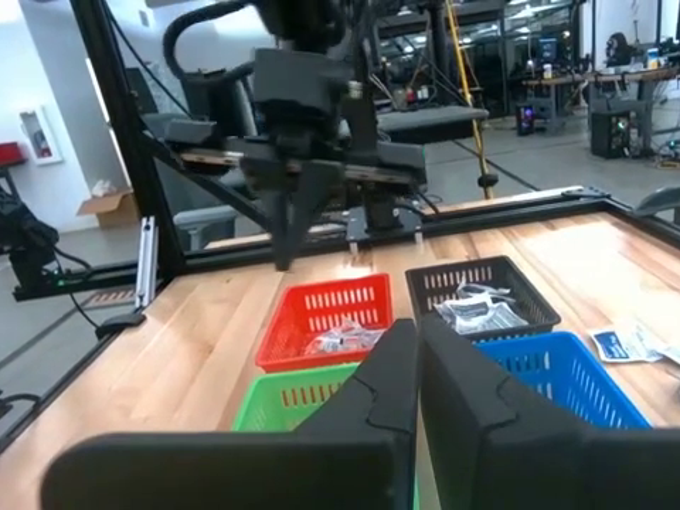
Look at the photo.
Prompt: How much space is there between your fingertips and the black tray at <490, 271>? Reply in plain English.
Response: Estimated at 397 mm.

